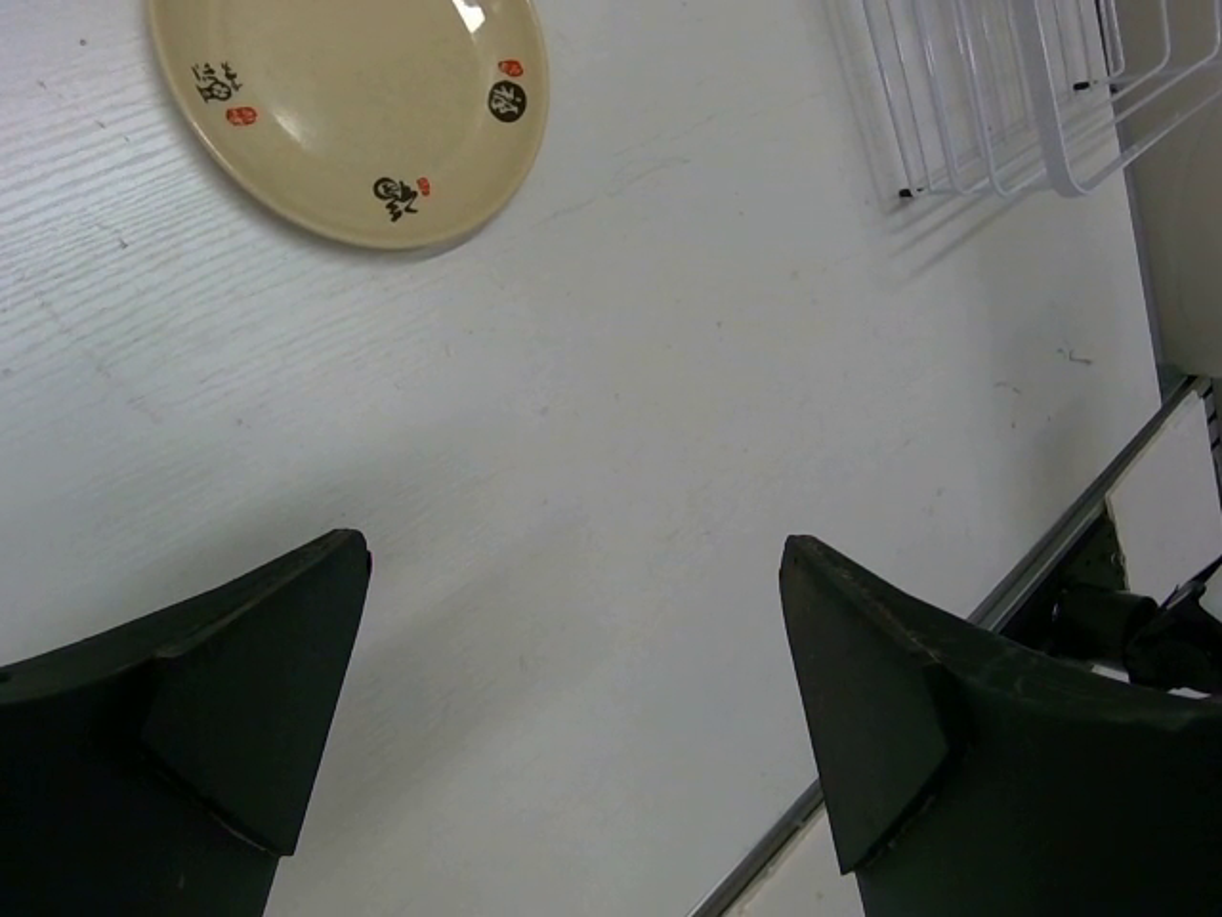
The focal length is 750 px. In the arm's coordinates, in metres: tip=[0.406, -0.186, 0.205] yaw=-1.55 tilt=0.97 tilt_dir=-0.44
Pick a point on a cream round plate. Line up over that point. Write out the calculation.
Cream round plate: pixel (384, 123)
Where the gripper would land: (338, 485)
Offset right in the picture ≈ 0.019 m
Offset up in the picture ≈ 0.150 m
Picture right, in the arm's axes = (cos(yaw), sin(yaw)) = (cos(-1.55), sin(-1.55)) = (0.021, -1.000)
Picture up, in the arm's axes = (-sin(yaw), cos(yaw)) = (1.000, 0.021)
Move = offset right × picture right + offset up × picture up = 0.019 × (0.021, -1.000) + 0.150 × (1.000, 0.021) = (0.150, -0.016) m
Target = tip + move = (0.406, -0.186) + (0.150, -0.016) = (0.556, -0.202) m
Length of the move = √(0.150² + (-0.016)²) = 0.151 m
Lined up before the move (within 0.02 m)? 0.151 ≥ 0.02, so no
